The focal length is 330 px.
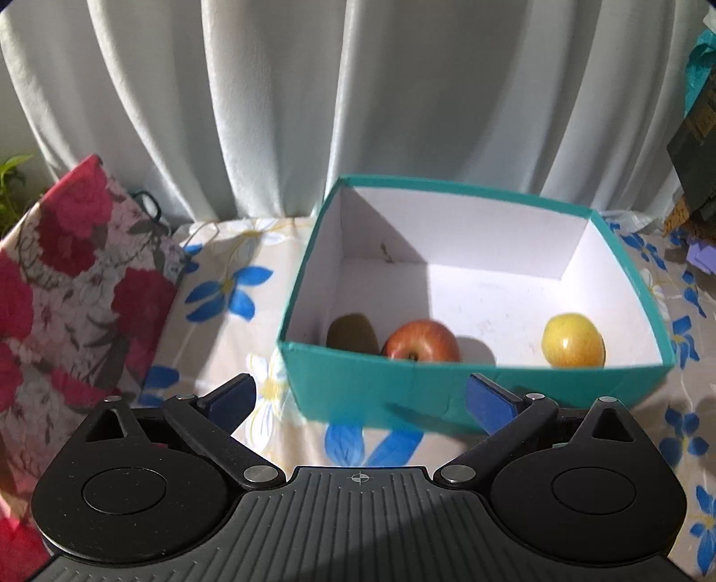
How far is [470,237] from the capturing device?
0.350m

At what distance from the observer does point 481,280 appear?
1.206 ft

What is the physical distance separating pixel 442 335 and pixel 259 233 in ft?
0.964

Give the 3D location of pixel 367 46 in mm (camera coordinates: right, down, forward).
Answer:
(10, -260, 279)

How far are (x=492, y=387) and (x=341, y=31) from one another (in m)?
0.365

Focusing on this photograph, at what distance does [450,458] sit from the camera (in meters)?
0.235

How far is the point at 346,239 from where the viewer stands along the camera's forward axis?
37.5 cm

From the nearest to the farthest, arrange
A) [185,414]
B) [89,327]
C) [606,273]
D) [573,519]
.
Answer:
[573,519] → [185,414] → [89,327] → [606,273]

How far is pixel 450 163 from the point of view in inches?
17.00

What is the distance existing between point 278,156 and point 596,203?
1.737ft

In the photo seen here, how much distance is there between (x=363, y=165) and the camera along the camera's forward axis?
1.329ft

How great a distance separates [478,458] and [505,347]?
0.268 m

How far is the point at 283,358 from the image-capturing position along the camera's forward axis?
7.51 inches

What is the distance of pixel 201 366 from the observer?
0.292 meters

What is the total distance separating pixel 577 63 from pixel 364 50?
0.300 metres

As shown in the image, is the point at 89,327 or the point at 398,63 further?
the point at 398,63

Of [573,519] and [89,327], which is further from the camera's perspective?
[89,327]

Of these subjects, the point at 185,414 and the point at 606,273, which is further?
the point at 606,273

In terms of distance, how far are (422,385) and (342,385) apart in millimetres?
49

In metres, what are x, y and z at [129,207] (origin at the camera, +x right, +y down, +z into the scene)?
(-0.260, -0.100, 0.307)

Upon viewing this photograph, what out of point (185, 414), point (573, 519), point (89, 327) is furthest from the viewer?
point (89, 327)

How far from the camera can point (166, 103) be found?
31.2 centimetres

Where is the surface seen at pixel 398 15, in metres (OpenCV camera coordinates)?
(0.043, -0.294, 0.259)
